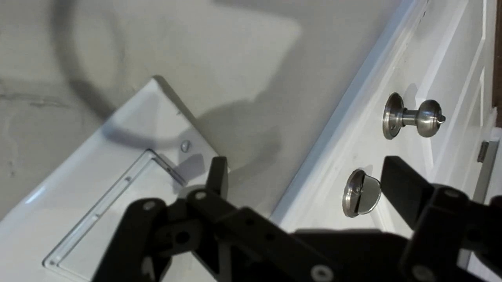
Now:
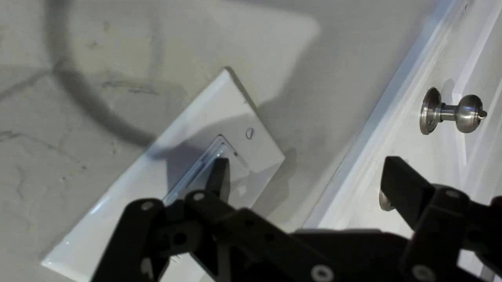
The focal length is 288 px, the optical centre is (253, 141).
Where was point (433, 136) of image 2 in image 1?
[398, 141]
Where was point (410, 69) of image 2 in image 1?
[367, 75]
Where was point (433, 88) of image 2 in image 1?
[395, 93]
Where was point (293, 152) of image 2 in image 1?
[241, 161]
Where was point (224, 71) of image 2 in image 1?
[152, 80]
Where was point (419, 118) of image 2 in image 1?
[382, 123]
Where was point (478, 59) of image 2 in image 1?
[441, 64]
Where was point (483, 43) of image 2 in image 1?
[446, 48]
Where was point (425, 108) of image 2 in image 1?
[387, 113]
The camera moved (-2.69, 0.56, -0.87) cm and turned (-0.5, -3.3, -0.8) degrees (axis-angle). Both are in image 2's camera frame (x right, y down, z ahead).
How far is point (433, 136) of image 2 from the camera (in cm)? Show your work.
In image 1: (398, 141)
Lens distortion: small
Without the rotation = (398, 141) rotated by (0.5, 3.3, 0.8) degrees = (419, 141)
Shift in x = 419 - 433 = -14 px
Pixels from centre = 419 - 253 = 166 px
Depth = (focal length · move right - pixels from centre · move ahead) / shift = (288 · (-2.69) - 166 · (-0.87)) / (-14) = (-774.72 - (-144.42)) / (-14) = -630.3 / (-14) = 45.0 cm
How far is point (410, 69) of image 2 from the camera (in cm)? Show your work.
In image 1: (367, 75)
Lens distortion: small
Without the rotation = (367, 75) rotated by (0.5, 3.3, 0.8) degrees = (388, 72)
Shift in x = 388 - 410 = -22 px
Pixels from centre = 388 - 253 = 135 px
Depth = (focal length · move right - pixels from centre · move ahead) / shift = (288 · (-2.69) - 135 · (-0.87)) / (-22) = (-774.72 - (-117.45)) / (-22) = -657.27 / (-22) = 29.9 cm
